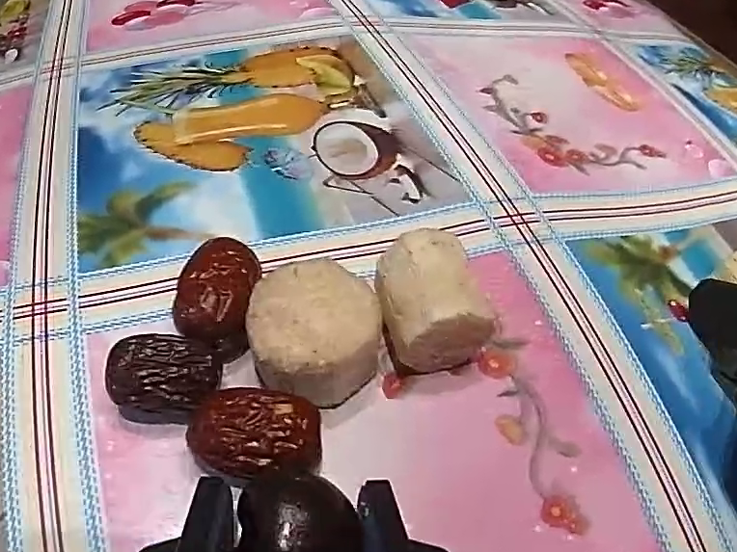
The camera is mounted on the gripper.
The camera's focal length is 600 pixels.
In the picture, is moving to the dark date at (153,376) from the centre a move towards or away from the left edge?
towards

To push the dark date off the nearer of the photo's left and right edges, which side of it do I poke, left or right?
right

